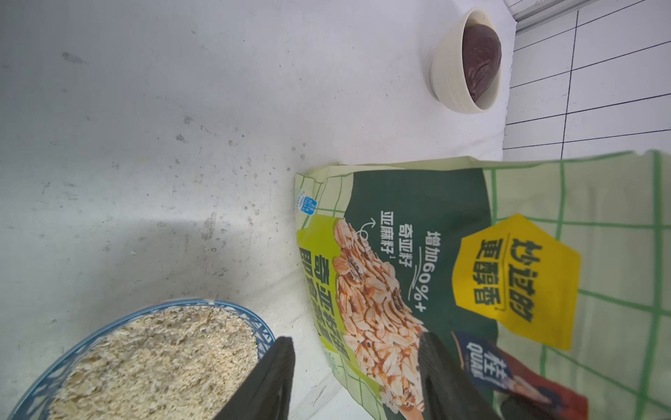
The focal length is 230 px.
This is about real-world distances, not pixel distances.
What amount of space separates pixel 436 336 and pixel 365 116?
22.5 centimetres

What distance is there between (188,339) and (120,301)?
0.057 metres

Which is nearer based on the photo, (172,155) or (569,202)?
(569,202)

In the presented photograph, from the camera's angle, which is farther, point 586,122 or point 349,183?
point 586,122

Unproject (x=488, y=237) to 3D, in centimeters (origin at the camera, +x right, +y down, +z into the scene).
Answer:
(5.1, 0.9, 8.5)

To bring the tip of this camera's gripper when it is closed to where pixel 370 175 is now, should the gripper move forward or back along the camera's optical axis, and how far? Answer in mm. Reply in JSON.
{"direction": "forward", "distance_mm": 42}

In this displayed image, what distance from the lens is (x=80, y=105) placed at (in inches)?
5.29

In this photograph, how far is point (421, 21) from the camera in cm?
30.7

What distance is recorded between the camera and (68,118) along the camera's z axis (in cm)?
13.2

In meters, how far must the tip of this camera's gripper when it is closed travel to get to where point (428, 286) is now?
0.041

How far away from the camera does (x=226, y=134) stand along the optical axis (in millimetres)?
181

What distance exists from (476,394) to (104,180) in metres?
0.208

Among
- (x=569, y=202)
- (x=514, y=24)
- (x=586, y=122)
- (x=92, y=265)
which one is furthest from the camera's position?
(x=514, y=24)

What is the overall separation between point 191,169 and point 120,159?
0.037 metres

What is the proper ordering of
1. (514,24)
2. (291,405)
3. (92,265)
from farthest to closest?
(514,24) → (291,405) → (92,265)

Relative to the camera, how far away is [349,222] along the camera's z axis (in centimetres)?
14.5

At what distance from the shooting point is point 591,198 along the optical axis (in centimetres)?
6.7

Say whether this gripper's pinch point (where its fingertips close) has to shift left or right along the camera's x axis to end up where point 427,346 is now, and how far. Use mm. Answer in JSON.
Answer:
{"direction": "right", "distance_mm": 29}

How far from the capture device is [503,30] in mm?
460

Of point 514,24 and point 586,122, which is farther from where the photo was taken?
point 514,24

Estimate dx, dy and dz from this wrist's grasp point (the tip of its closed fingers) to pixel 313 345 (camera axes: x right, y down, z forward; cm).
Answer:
(-3.5, 8.0, 15.0)

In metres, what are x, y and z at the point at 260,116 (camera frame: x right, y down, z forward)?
(-0.071, -0.073, 0.195)

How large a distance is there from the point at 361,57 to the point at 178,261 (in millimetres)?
248

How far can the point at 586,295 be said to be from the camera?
67 mm

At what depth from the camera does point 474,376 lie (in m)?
0.087

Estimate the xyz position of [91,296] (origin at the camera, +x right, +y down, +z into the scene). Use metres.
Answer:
(-0.155, 0.049, 0.143)

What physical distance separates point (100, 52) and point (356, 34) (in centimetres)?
20.7
